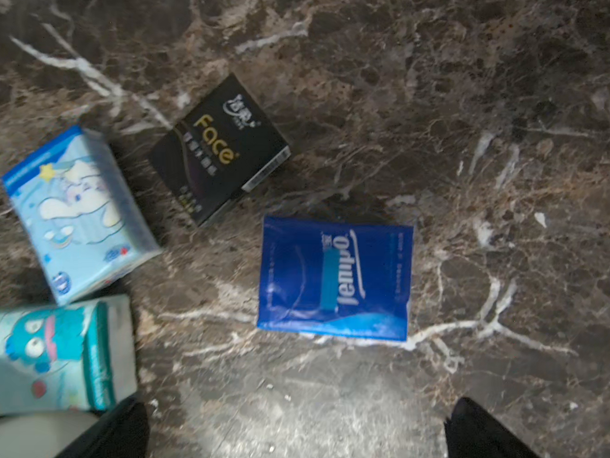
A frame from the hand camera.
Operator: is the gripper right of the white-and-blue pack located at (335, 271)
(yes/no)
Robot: No.
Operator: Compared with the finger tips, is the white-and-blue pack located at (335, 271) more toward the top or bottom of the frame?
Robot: Top.
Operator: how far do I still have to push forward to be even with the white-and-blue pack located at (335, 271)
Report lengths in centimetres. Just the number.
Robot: 6.3
